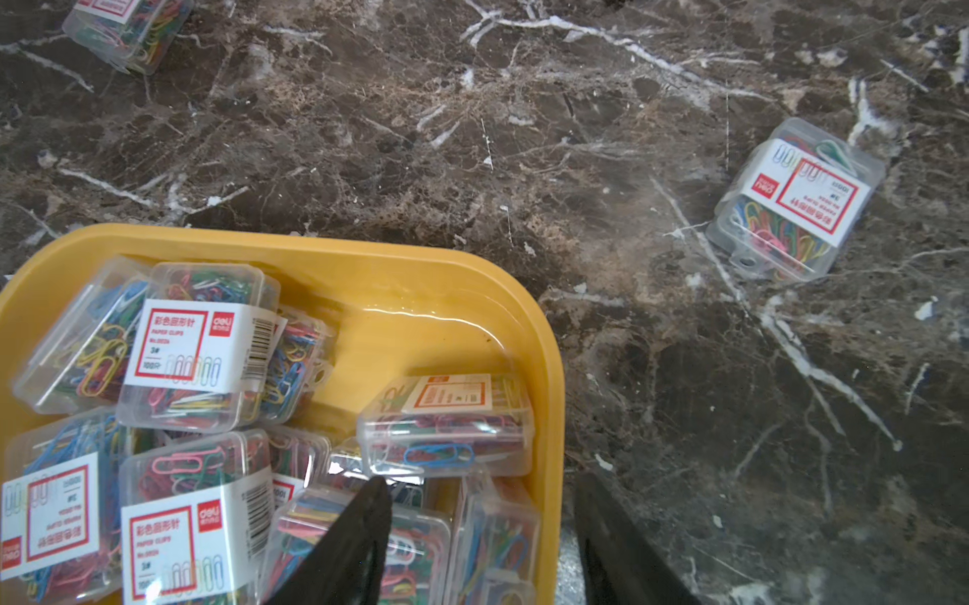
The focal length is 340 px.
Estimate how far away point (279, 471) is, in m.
0.157
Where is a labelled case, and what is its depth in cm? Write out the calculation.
Location: (439, 425)
Edges: (357, 427), (533, 424)
Apparent size = sqrt((533 - 357)**2 + (427 - 424)**2) = 176 px
Real size ~ 6.9 cm
Depth = focal length * real size / apparent size = 340 * 6.9 / 176 = 13.3 cm
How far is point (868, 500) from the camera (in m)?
0.161
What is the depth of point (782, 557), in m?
0.160
